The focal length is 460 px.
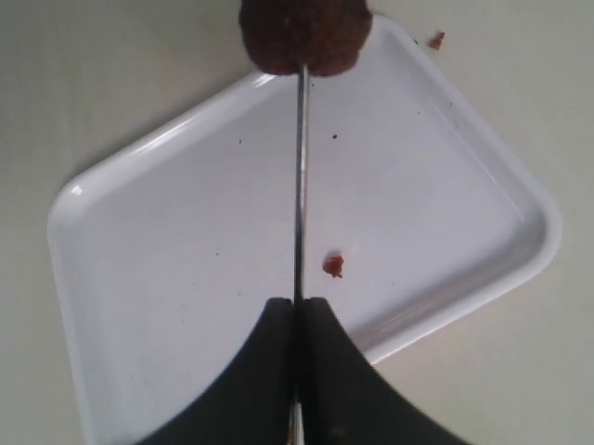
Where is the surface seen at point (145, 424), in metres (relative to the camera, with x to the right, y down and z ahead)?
(-0.078, 0.113, 0.238)

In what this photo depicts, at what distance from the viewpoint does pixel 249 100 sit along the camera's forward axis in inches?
11.82

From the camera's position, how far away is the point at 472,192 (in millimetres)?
235

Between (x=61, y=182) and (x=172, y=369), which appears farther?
(x=61, y=182)

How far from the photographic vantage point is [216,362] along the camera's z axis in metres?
0.240

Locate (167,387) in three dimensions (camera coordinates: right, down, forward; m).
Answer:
(-0.067, 0.096, 0.242)

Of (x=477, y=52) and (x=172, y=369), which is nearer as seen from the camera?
(x=172, y=369)

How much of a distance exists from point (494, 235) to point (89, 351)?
0.227 meters

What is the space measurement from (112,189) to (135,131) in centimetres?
4.6

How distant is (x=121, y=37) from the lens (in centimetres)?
37.1

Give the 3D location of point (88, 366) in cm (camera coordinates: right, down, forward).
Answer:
(-11.5, 9.0, 25.7)

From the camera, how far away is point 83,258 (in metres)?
0.291

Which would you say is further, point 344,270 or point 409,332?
point 344,270

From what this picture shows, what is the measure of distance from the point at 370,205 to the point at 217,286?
0.096 metres

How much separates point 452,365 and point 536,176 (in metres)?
0.103

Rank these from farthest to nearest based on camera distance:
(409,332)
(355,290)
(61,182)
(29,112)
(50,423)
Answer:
(29,112), (61,182), (50,423), (355,290), (409,332)

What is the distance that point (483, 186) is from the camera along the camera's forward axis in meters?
0.235

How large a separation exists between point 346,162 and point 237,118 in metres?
0.084

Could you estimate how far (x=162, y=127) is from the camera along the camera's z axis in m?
0.305

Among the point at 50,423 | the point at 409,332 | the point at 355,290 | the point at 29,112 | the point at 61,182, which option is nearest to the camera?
the point at 409,332

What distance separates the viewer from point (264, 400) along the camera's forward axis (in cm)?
7.2

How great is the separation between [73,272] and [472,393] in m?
0.235

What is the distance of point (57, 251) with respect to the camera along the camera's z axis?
0.295 m
